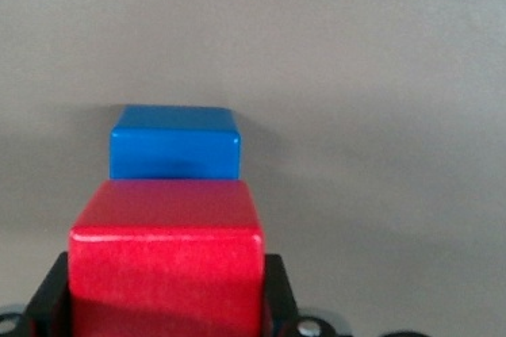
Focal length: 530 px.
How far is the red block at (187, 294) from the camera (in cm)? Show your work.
Physical size ≈ 4.8 cm
Edges: (72, 294), (260, 294)
Apparent size = 260 - 72 = 188 px
Distance from the camera = focal length * physical size / apparent size = 530 * 4.8 / 188 = 13.5 cm
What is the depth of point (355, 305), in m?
0.267
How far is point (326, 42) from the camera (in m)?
0.243
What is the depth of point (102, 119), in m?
0.244
